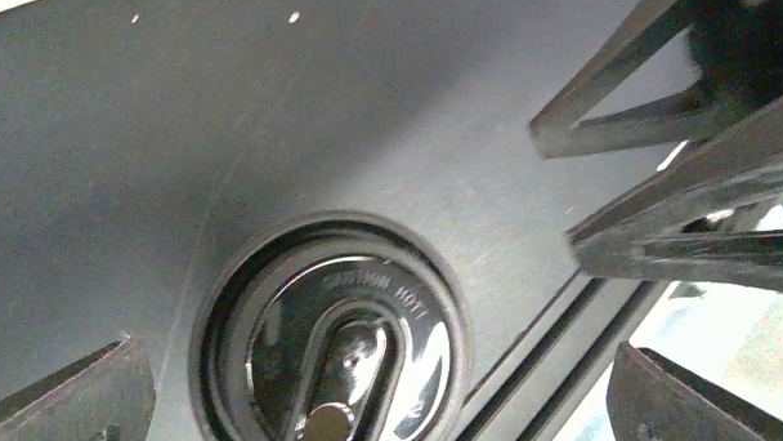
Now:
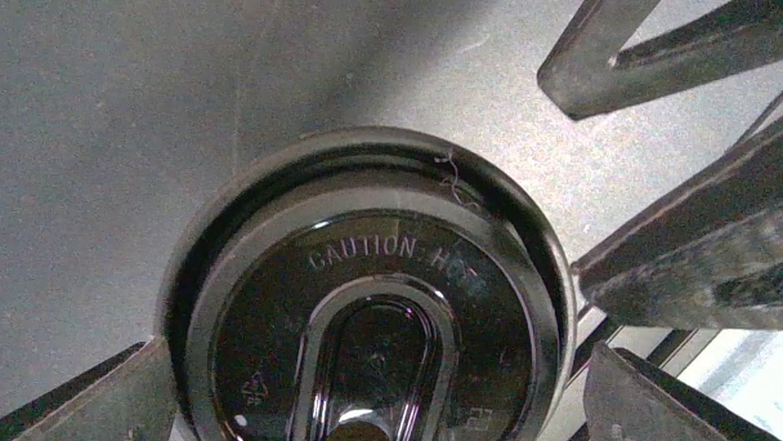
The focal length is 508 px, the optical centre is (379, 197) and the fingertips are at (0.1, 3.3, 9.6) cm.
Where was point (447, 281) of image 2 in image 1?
[407, 307]
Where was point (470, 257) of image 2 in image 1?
[421, 294]
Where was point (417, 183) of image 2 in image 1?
[394, 245]
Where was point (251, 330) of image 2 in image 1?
[278, 326]
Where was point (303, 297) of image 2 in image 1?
[317, 306]
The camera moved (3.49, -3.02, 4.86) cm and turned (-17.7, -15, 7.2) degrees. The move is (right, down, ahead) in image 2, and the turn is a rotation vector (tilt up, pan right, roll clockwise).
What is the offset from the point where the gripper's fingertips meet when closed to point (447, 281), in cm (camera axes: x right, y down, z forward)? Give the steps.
Same point in image 1: (407, 307)
Lens distortion: small
Corrected for the turn = (407, 307) rotated by (17.7, 15, -7.2) degrees = (549, 136)
Shift in y = 136 − 281 = -145 px
Pixels from centre = 136 − 197 = -61 px
Depth = (focal length × move down − pixels from centre × move ahead) / shift = (508 × (-3.02) − (-61) × 4.86) / (-145) = (-1534.16 − (-296.46)) / (-145) = -1237.7 / (-145) = 8.5 cm
Right of the camera = (x − centre x) × depth / focal length = (447 − 379) × 8.5 / 508 = 1.1 cm
Down from the camera = (y − centre y) × depth / focal length = (281 − 197) × 8.5 / 508 = 1.4 cm
From the fingertips = (right, down, depth) − fingertips = (1.1, 1.4, 8.5) − (0.1, 3.3, 9.6) = (1.0, -1.9, -1.1) cm
Would the fingertips close on that exact spot? no
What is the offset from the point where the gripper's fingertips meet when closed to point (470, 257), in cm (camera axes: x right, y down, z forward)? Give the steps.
Same point in image 1: (421, 294)
Lens distortion: small
Corrected for the turn = (421, 294) rotated by (17.7, 15, -7.2) degrees = (563, 121)
Shift in y = 121 − 257 = -136 px
Pixels from centre = 121 − 197 = -76 px
Depth = (focal length × move down − pixels from centre × move ahead) / shift = (508 × (-3.02) − (-76) × 4.86) / (-136) = (-1534.16 − (-369.36)) / (-136) = -1164.8 / (-136) = 8.6 cm
Right of the camera = (x − centre x) × depth / focal length = (470 − 379) × 8.6 / 508 = 1.5 cm
Down from the camera = (y − centre y) × depth / focal length = (257 − 197) × 8.6 / 508 = 1.0 cm
From the fingertips = (right, down, depth) − fingertips = (1.5, 1.0, 8.6) − (0.1, 3.3, 9.6) = (1.4, -2.3, -1.0) cm
Would the fingertips close on that exact spot? no
